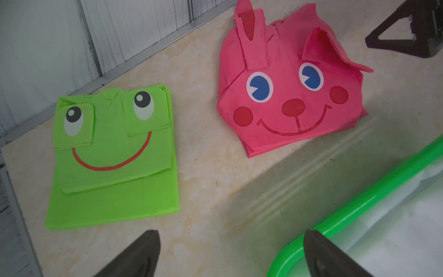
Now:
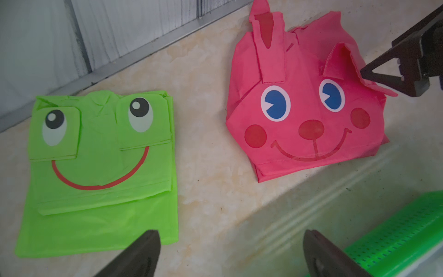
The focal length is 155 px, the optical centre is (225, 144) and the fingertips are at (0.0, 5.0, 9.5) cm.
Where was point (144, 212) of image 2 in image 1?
[149, 188]
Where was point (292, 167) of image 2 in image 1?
[278, 142]
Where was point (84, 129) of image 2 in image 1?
[97, 120]
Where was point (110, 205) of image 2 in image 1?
[120, 182]
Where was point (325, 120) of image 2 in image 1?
[306, 98]
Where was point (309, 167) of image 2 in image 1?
[293, 141]
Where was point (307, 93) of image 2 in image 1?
[288, 76]
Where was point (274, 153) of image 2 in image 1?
[260, 130]
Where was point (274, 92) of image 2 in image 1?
[258, 77]
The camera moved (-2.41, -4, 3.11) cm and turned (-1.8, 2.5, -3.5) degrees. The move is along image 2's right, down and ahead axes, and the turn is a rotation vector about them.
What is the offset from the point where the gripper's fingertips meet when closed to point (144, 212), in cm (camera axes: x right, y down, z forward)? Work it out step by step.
Match in image 1: (149, 188)
Lens distortion: small
Corrected for the turn = (149, 188) rotated by (1.8, -2.5, 3.5) degrees = (139, 179)
Parallax in y = 179 - 212 = -33 px
Pixels from centre = 179 - 144 = 35 px
Depth = (focal length · move down - pixels from centre · move ahead) / parallax = (155 · (-4) - 35 · 3.11) / (-33) = (-620 - 108.85) / (-33) = -728.85 / (-33) = 22.1 cm
Right of the camera ≈ -11.6 cm
Down from the camera ≈ 9.0 cm
From the fingertips = (right, down, depth) - fingertips = (-11.6, 9.0, 22.1) - (0.0, 5.0, 9.5) = (-11.6, 4.0, 12.6) cm
Would the fingertips close on that exact spot? no
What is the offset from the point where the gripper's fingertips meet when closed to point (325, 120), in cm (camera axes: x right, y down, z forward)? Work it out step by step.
Match in image 1: (306, 98)
Lens distortion: small
Corrected for the turn = (306, 98) rotated by (1.8, -2.5, 3.5) degrees = (301, 99)
Parallax in x = 301 - 325 = -24 px
Pixels from centre = 301 - 225 = 76 px
Depth = (focal length · move right - pixels from centre · move ahead) / parallax = (155 · (-2.41) - 76 · 3.11) / (-24) = (-373.55 - 236.36) / (-24) = -609.91 / (-24) = 25.4 cm
Right of the camera = (x - centre x) · depth / focal length = (325 - 225) · 25.4 / 155 = 16.4 cm
Down from the camera = (y - centre y) · depth / focal length = (120 - 144) · 25.4 / 155 = -3.9 cm
From the fingertips = (right, down, depth) - fingertips = (16.4, -3.9, 25.4) - (0.0, 5.0, 9.5) = (16.4, -8.9, 15.9) cm
Would the fingertips close on that exact spot? no
